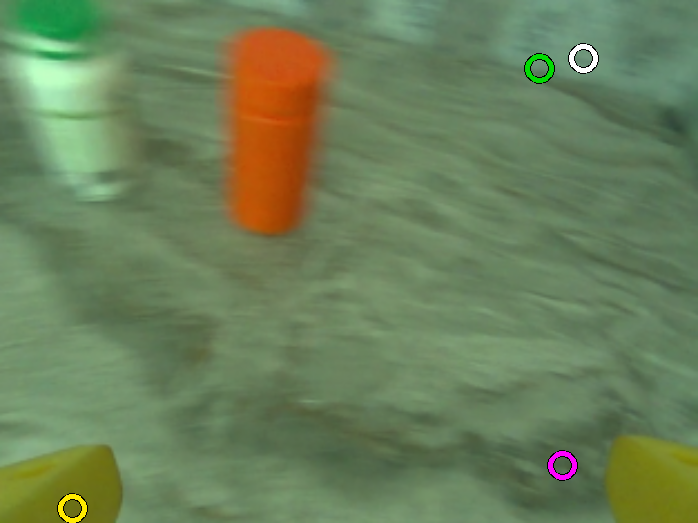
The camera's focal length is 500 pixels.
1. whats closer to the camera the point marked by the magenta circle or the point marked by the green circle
the point marked by the magenta circle
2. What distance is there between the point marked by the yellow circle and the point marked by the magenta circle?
~25 cm
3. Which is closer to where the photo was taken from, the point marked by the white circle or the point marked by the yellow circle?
the point marked by the yellow circle
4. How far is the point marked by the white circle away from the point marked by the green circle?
~4 cm
